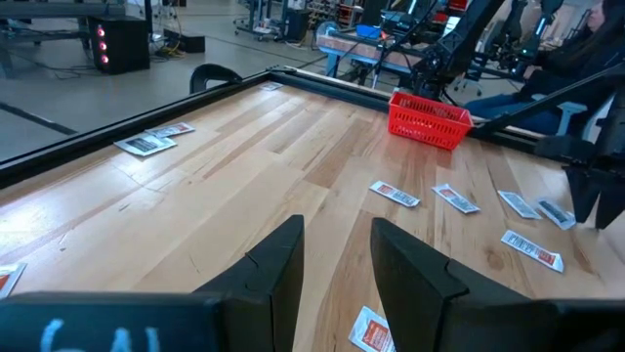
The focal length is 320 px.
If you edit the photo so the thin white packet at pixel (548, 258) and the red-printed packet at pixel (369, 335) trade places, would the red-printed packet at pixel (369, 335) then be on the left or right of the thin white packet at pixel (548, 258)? right
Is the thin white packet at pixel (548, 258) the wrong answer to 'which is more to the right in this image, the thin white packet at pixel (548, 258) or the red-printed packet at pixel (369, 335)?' no
